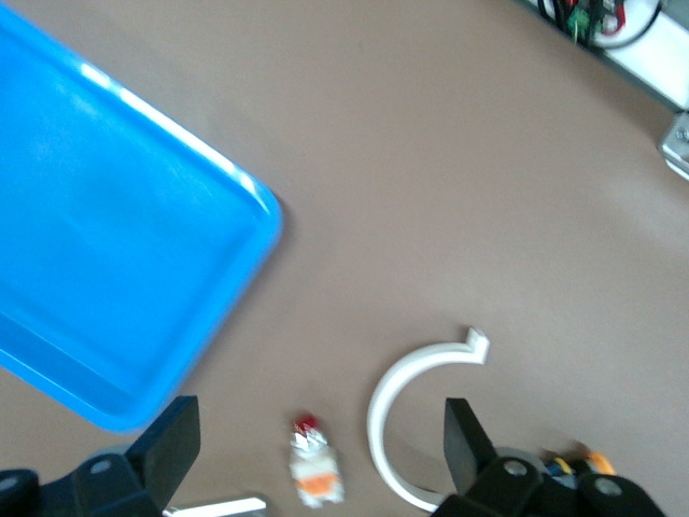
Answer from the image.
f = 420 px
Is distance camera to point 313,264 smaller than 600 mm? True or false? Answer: true
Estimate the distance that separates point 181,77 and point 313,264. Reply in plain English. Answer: The Euclidean distance from point 181,77 to point 313,264 measures 212 mm.
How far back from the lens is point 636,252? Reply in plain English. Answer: Point 636,252 has a depth from the camera of 415 mm.
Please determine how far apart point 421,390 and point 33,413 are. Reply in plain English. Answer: A string stretched from point 421,390 to point 33,413 would measure 376 mm.
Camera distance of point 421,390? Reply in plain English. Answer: From the lens, point 421,390 is about 416 mm away.
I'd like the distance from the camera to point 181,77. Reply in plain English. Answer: The estimated depth of point 181,77 from the camera is 383 mm.
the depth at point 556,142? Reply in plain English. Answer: Looking through the camera, point 556,142 is about 404 mm away.
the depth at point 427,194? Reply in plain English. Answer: The distance between the lens and point 427,194 is 403 mm.
